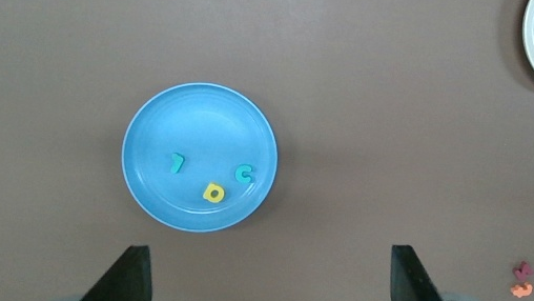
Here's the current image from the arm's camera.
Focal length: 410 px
**Question:** Along the direction of approach, how far does the blue plate at <204, 126> lie ahead of the tips, in m? Format: JSON
**Answer:** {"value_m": 0.381}

**Question:** Give the lateral move that would center the gripper on the blue plate at <204, 126>. Give it in m. Format: JSON Use signs: + is left.
**Answer:** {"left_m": 0.115}

